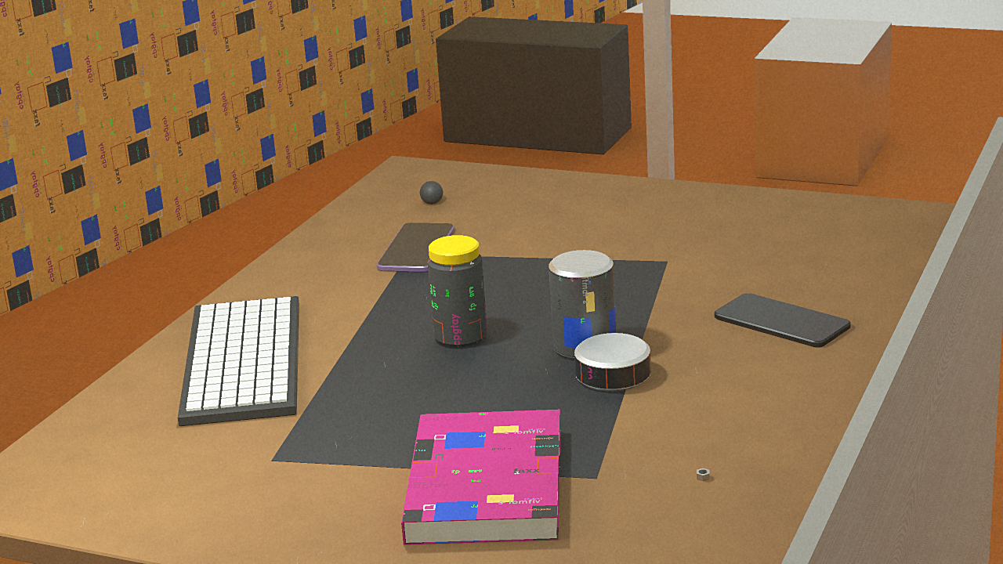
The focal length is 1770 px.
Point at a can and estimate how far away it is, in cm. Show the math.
Pixel: (613, 362)
Endpoints: (575, 364), (650, 360)
Size in the image = √((650 − 575)² + (364 − 360)²) = 75 px
Physical size ≈ 8.3 cm
Depth = focal length × physical size ÷ size in the image = 1770 × 8.3 ÷ 75 = 195.9 cm
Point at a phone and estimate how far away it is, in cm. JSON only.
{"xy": [413, 247], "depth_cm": 237.0}
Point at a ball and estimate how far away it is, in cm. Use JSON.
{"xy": [431, 192], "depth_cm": 251.5}
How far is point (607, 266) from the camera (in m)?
2.015
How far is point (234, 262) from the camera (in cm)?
474.4
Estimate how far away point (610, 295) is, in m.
2.026
